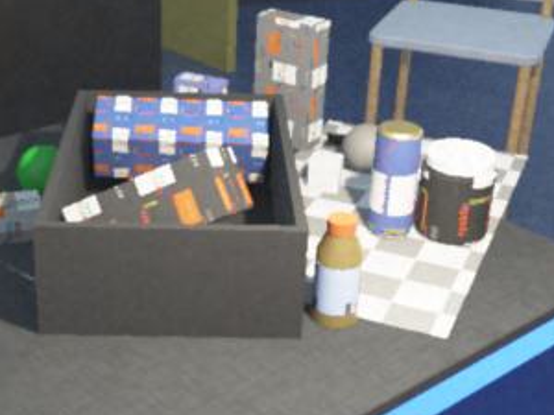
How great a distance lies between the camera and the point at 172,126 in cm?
120.6

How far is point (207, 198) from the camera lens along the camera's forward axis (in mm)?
999

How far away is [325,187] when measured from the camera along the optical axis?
1324 millimetres

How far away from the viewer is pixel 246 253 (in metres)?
0.97

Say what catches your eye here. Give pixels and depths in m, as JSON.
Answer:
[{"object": "bottle", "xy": [337, 273], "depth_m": 1.006}, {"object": "ball", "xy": [361, 148], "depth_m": 1.348}, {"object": "block", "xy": [325, 172], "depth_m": 1.315}, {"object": "box", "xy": [294, 69], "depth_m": 1.407}]

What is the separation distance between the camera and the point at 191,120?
121.4cm

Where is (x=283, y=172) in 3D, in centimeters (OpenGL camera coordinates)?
(0.7, 3.9, -113.1)

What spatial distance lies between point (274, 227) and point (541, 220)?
76.74 inches

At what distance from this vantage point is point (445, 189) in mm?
1176

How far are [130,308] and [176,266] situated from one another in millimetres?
66

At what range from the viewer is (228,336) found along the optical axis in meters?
1.01

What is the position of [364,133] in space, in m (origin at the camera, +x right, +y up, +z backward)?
(0.116, 0.098, -1.352)

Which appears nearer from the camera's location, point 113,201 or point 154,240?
point 154,240

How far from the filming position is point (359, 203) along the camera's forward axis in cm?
130.0

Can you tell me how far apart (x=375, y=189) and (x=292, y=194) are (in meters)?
0.19

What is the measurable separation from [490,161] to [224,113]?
31.7 cm
